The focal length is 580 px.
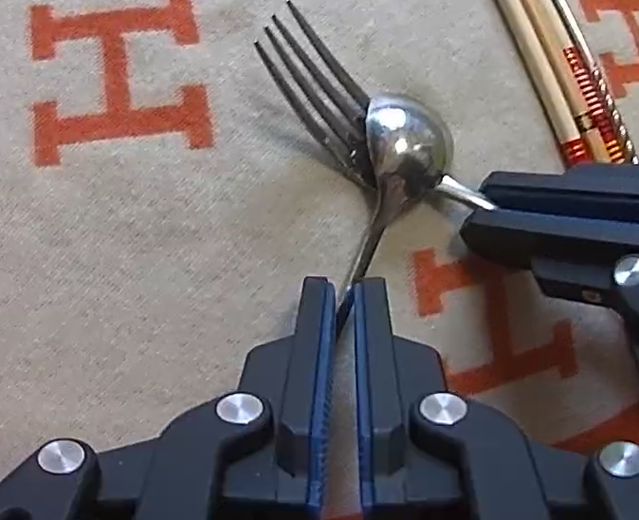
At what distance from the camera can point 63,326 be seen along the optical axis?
129mm

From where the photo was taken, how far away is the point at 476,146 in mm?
157

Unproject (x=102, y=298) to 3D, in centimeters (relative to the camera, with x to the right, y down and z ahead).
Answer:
(-5.1, 1.1, 13.2)

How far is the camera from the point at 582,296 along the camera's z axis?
0.123 meters

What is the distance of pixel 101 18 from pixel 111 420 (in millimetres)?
102

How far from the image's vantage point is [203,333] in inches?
5.35

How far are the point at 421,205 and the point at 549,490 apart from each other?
0.300 ft

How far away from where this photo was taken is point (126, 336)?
132 millimetres

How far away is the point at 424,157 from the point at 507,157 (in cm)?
3.1

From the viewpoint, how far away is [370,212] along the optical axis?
148 mm

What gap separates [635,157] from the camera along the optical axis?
0.163 m

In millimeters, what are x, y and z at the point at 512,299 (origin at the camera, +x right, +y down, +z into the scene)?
(52, 12, 154)

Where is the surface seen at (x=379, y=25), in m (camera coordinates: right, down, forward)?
(0.017, -0.066, 0.154)

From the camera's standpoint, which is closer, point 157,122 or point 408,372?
point 408,372

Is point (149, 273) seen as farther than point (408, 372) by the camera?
Yes

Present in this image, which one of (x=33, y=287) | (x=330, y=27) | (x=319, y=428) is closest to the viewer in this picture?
(x=319, y=428)

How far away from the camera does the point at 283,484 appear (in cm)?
7.8

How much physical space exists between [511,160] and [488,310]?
0.143 feet

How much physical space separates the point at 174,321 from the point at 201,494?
0.069 metres

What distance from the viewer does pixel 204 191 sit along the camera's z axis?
0.139m

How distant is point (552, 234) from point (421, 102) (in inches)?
2.06

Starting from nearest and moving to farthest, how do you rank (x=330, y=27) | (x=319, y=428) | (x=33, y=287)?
1. (x=319, y=428)
2. (x=33, y=287)
3. (x=330, y=27)
